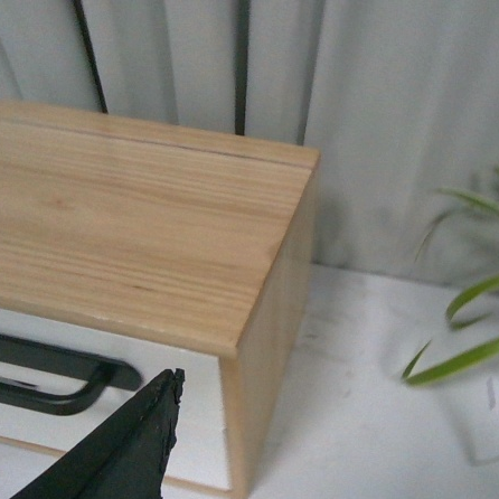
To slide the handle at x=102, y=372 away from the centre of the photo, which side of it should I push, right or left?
right
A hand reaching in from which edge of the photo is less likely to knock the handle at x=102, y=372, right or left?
right
